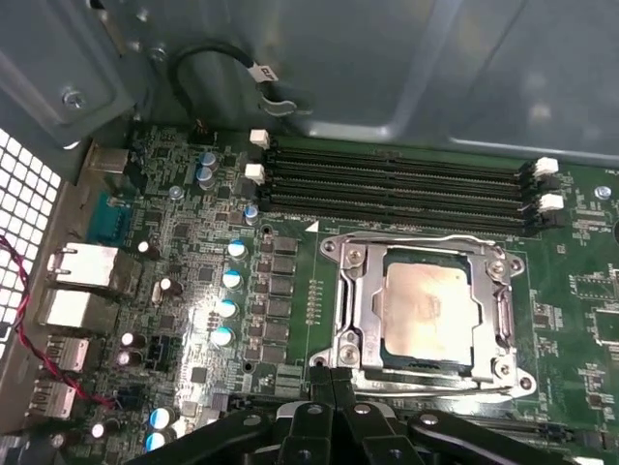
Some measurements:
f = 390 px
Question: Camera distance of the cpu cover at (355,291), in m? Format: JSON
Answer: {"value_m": 0.180}

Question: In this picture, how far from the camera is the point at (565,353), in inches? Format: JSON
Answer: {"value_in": 7.0}

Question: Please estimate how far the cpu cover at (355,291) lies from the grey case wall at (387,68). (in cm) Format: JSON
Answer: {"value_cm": 10.1}

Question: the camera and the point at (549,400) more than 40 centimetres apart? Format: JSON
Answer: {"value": false}

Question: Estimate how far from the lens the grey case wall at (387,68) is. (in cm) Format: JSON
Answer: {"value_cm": 16.7}

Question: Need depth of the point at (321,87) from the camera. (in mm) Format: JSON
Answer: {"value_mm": 184}

